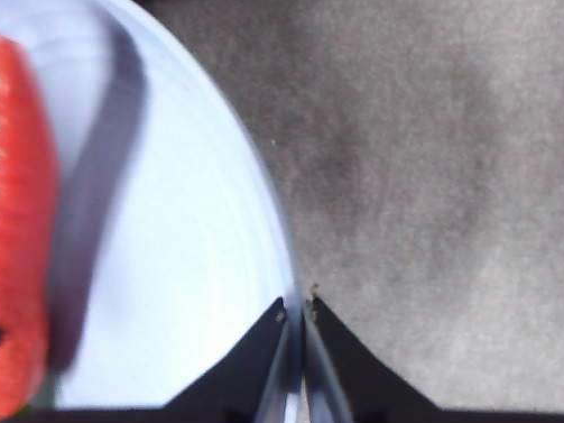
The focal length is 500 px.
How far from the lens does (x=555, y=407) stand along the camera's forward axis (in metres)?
0.178

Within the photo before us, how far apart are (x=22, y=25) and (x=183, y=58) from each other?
0.070 metres

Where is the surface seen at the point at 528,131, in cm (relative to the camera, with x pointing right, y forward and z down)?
(9.1, 18.4, -2.9)

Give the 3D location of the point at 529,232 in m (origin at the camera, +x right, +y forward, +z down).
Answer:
(0.091, 0.183, 0.008)

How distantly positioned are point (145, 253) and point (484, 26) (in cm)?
15.3

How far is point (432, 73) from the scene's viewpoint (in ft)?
0.668

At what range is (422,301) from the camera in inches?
8.01

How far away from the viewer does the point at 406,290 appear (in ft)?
0.679

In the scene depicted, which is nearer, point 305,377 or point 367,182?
point 305,377

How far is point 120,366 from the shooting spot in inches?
7.38

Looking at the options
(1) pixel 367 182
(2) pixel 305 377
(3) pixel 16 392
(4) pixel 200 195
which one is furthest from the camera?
(1) pixel 367 182

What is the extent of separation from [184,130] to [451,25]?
0.385ft

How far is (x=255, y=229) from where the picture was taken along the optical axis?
0.150 metres

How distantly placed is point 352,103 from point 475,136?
5.5 cm

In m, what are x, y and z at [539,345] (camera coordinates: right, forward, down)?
(0.093, 0.181, 0.048)

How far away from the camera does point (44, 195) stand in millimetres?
177

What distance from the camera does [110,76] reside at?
16.6 cm

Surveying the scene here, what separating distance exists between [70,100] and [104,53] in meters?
0.026

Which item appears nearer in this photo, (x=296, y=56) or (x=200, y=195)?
(x=200, y=195)

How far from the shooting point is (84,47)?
0.538ft

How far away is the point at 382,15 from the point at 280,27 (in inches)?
2.03

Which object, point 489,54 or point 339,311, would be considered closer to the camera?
point 489,54

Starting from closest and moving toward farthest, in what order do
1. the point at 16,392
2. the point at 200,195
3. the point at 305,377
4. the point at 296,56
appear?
1. the point at 305,377
2. the point at 200,195
3. the point at 16,392
4. the point at 296,56
